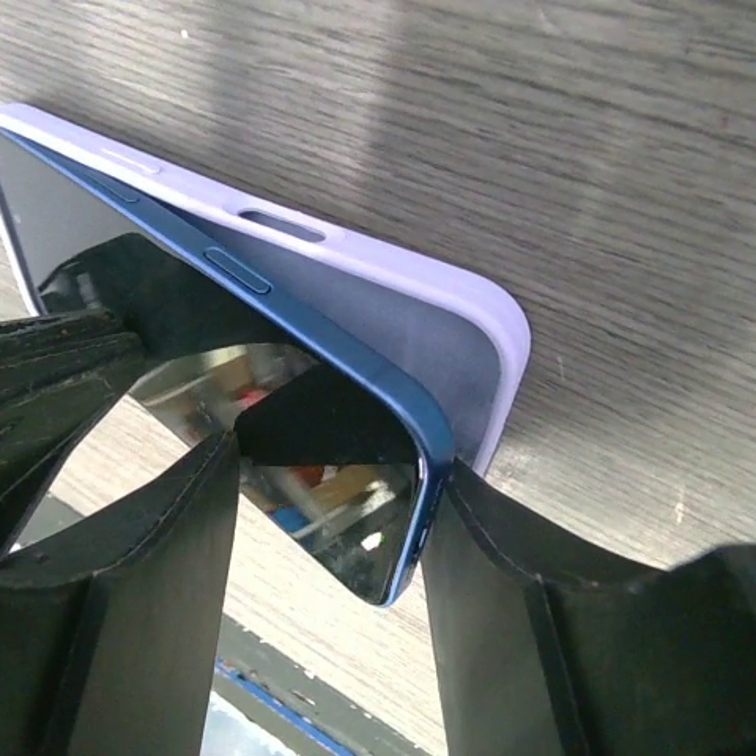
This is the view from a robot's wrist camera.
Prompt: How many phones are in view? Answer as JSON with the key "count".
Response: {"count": 1}

Prompt: How distant is the phone at <304, 323> from the gripper fingertips? No need to be exact.
Response: around 4 cm

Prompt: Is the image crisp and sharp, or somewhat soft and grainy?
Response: Somewhat soft and grainy.

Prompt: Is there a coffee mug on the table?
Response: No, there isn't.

